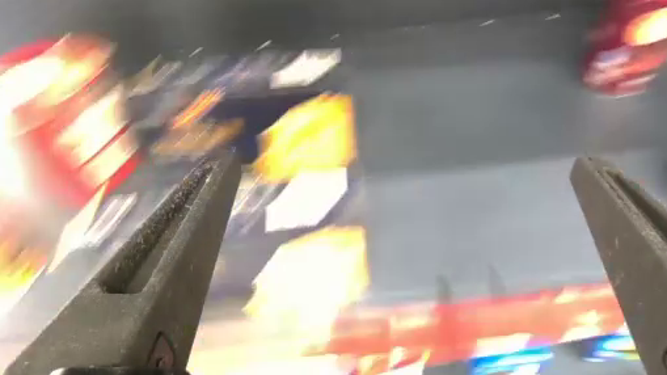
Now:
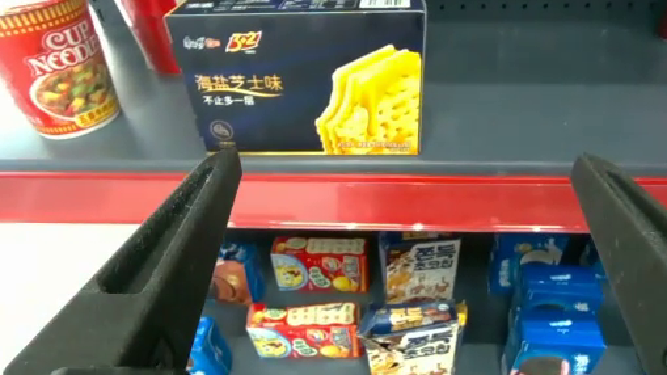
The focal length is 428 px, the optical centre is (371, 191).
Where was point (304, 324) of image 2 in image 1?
hidden
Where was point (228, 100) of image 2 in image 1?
hidden
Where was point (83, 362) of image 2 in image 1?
on the gripper
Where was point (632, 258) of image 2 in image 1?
on the gripper
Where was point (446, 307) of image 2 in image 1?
hidden
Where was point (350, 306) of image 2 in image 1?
hidden
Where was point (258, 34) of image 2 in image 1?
hidden
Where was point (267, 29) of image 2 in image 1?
hidden
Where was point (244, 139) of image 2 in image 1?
hidden
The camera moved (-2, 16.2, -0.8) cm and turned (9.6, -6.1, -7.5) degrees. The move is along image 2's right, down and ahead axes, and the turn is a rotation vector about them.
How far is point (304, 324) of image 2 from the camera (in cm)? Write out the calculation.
Match in image 1: hidden, so can't triangulate
Depth ≈ 61.7 cm
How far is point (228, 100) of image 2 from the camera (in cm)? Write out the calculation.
Match in image 1: hidden, so can't triangulate
Depth ≈ 32.1 cm
